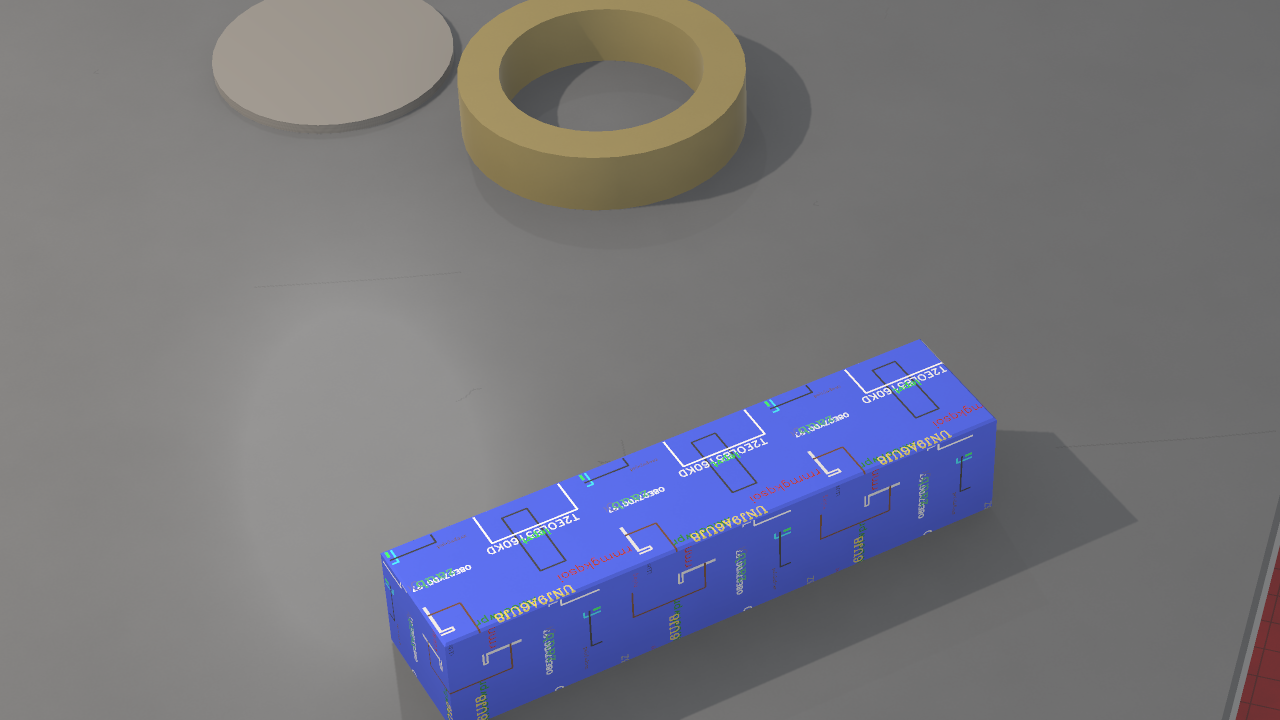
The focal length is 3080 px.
I'd like the distance from the camera to the box located at x=687, y=532. -> 93.4 cm
From this vantage point, how far off is the coaster located at x=332, y=62? -> 118.1 cm
Which would the camera see as farther away: the spot at pixel x=715, y=191 or the spot at pixel x=1005, y=695? -> the spot at pixel x=715, y=191
